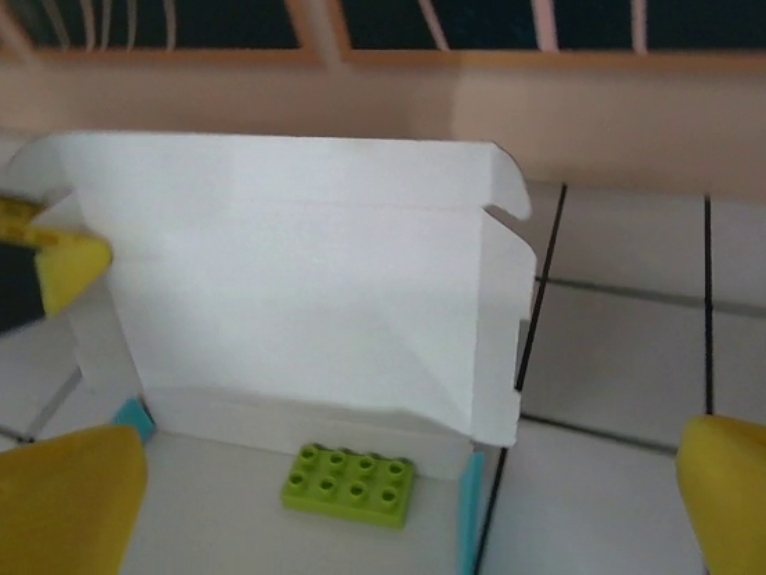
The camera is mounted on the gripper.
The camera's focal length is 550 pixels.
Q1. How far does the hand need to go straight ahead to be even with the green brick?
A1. 132 millimeters.

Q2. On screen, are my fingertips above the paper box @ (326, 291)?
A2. No.

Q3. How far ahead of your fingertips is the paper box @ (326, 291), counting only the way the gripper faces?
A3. 153 millimeters.

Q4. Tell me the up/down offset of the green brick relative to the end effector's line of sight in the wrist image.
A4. Down: 165 millimeters.

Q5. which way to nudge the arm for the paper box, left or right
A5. Left.

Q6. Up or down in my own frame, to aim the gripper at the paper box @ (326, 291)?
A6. Down.

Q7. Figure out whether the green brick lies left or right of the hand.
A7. Left.

